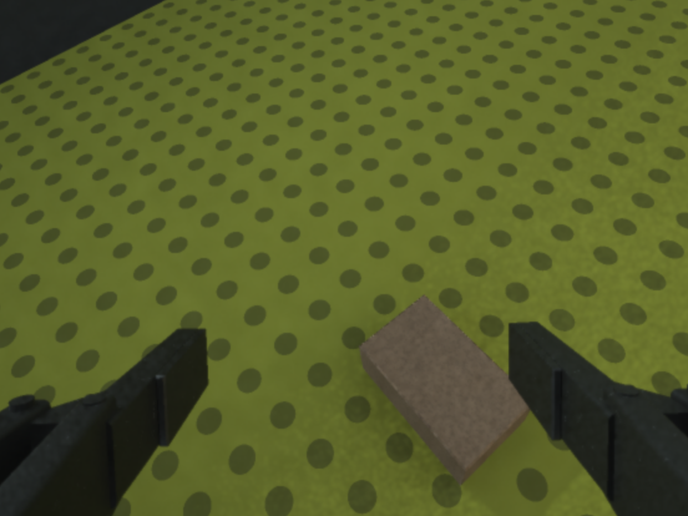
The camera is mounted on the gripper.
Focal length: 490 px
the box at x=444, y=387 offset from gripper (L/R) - Right: 36 mm.
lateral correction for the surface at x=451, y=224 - Right: 56 mm.
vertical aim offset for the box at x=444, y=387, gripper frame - Down: 31 mm.
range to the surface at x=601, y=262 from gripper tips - 168 mm.
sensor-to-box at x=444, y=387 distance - 197 mm.
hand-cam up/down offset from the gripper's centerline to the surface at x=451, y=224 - Up: 23 mm.
